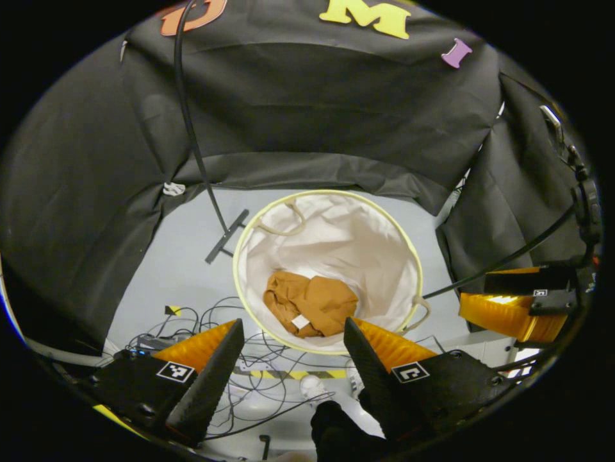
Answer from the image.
**Question:** Locate the round white laundry hamper and estimate the distance from the camera (millimeters). It may not be in the frame, in which case answer NOT_FOUND.
**Answer:** (394, 224), 419 mm

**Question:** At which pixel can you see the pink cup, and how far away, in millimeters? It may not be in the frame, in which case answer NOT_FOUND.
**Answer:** NOT_FOUND

